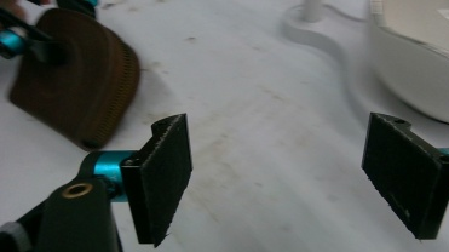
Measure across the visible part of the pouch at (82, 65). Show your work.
Physical size ≈ 8.3 cm
Opposite edges: (47, 122), (106, 28)
Size in pixels = √((106 − 47)² + (122 − 28)²) = 111 px
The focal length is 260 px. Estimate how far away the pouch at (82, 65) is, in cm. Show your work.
Distance = focal length × physical size ÷ size in pixels = 260 × 8.3 ÷ 111 = 19.4 cm
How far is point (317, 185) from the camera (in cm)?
16.0
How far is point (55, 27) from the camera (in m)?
0.193
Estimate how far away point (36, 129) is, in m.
0.213
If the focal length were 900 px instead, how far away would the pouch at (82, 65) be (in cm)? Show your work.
Distance = focal length × physical size ÷ size in pixels = 900 × 8.3 ÷ 111 = 67.3 cm
